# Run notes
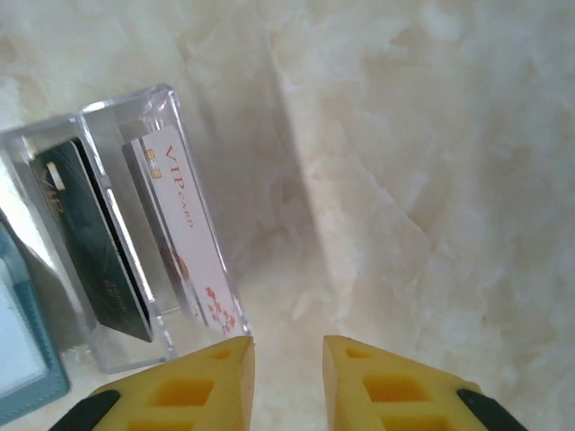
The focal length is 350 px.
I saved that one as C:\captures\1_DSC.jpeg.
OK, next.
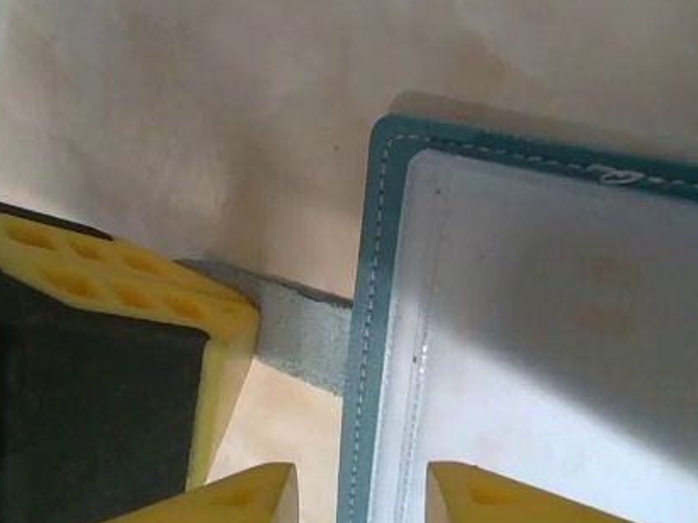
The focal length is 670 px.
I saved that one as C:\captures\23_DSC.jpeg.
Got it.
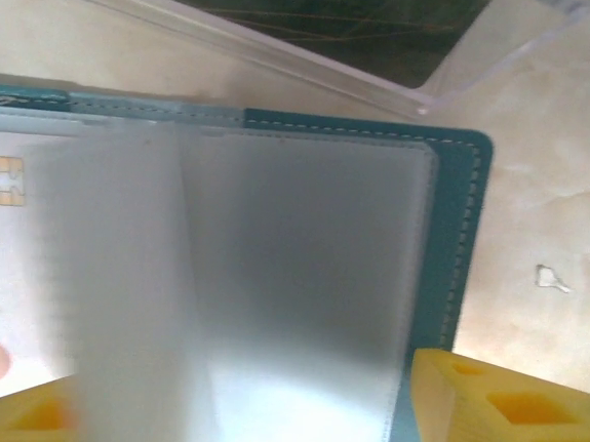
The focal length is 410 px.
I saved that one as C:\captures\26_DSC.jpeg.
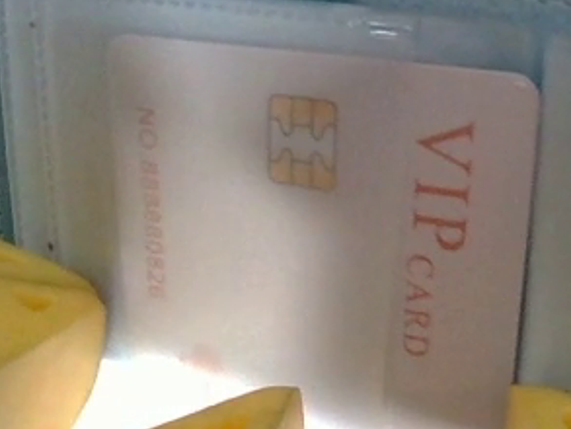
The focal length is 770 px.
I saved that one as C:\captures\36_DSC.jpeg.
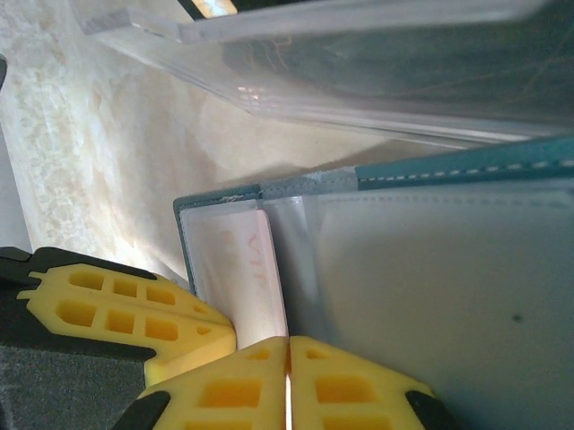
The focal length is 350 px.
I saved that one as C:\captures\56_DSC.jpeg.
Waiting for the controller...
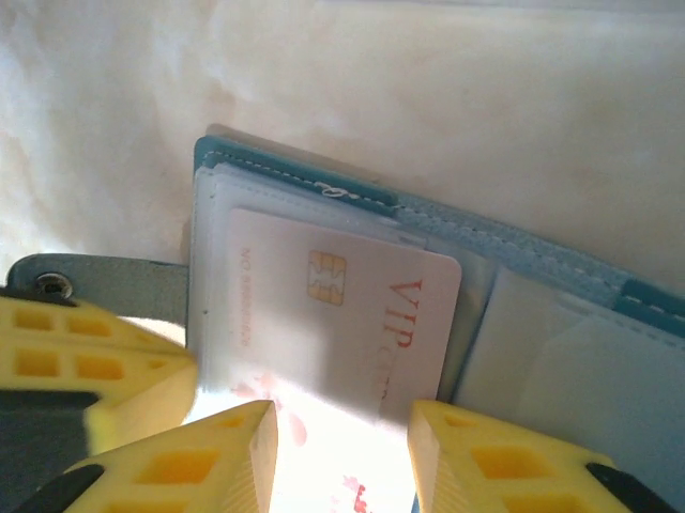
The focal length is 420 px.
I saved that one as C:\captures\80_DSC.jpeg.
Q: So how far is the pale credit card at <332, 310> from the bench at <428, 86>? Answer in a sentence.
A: A string stretched from the pale credit card at <332, 310> to the bench at <428, 86> would measure 2.0 in.
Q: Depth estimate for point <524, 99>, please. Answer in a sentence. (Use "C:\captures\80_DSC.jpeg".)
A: The distance between the lens and point <524, 99> is 2.8 in.
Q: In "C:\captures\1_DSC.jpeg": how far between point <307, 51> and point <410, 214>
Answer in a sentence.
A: distance from point <307, 51> to point <410, 214> is roughly 4.2 in
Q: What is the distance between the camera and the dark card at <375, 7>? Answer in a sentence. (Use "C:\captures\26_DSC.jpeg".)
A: Along the camera's viewing axis, the dark card at <375, 7> is 3.9 in out.
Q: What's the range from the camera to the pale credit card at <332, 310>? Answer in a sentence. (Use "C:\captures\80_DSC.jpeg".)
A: The pale credit card at <332, 310> has a depth from the camera of 3.7 in.
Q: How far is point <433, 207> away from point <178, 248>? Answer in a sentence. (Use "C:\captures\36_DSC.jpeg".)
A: distance from point <433, 207> to point <178, 248> is roughly 1.4 in
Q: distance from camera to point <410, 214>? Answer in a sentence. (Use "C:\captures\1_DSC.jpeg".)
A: Point <410, 214> appears at a camera distance of 8.2 in.
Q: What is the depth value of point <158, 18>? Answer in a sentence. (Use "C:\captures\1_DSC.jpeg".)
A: The image puts point <158, 18> at a depth of 6.4 in.
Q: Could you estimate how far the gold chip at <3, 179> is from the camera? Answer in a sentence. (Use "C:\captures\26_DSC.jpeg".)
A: The z-distance from the camera to the gold chip at <3, 179> is 3.6 in.
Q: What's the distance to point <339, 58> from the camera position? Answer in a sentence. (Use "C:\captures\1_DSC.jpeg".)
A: Relative to the camera, point <339, 58> sits at a depth of 7.2 in.
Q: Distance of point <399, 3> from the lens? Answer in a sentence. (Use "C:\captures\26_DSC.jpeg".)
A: In camera coordinates, point <399, 3> has a depth of 3.9 in.
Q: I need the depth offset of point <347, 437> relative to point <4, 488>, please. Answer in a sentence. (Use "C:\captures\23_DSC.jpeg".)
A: The additional distance from the camera to point <347, 437>, beyond point <4, 488>, is 1.7 in.
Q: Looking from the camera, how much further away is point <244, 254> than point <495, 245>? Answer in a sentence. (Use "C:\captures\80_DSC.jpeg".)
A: Along the depth axis, point <244, 254> lies beyond point <495, 245> by 1.0 in.
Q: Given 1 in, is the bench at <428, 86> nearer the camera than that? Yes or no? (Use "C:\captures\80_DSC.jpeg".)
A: no
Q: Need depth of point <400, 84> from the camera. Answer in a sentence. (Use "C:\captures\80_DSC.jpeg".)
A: From where the picture was taken, point <400, 84> is about 3.2 in away.
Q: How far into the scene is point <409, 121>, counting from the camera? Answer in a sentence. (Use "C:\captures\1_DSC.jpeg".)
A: Seen from the camera, point <409, 121> lies at a depth of 7.7 in.
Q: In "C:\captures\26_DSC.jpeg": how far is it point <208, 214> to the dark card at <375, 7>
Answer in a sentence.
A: The direct distance between point <208, 214> and the dark card at <375, 7> works out to 2.6 in.
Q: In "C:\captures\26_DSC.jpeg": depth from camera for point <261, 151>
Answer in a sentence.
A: From where the picture was taken, point <261, 151> is about 3.9 in away.
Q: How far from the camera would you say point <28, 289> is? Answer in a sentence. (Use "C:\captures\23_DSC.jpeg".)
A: The distance from the camera to point <28, 289> is 4.0 in.
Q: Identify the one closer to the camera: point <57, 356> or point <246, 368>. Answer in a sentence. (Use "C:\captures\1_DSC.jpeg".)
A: Looking at point <57, 356> and point <246, 368>, the camera sits closer to point <246, 368>.
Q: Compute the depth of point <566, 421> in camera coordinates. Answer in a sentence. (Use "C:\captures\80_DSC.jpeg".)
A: Point <566, 421> sits 3.0 in from the camera.
